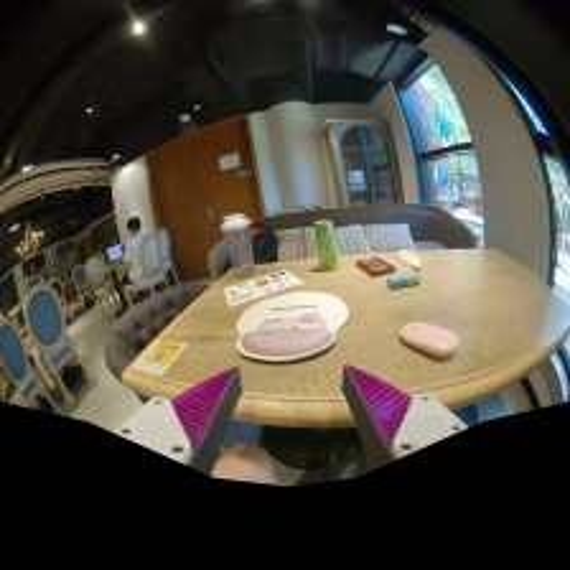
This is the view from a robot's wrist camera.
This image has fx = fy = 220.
Quick one: depth of the green bottle (feet)? Format: JSON
=> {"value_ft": 2.1}
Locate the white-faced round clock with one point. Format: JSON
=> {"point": null}
how far away is the pink mouse from the camera in this shot
I need it in feet. Format: JSON
=> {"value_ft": 0.9}
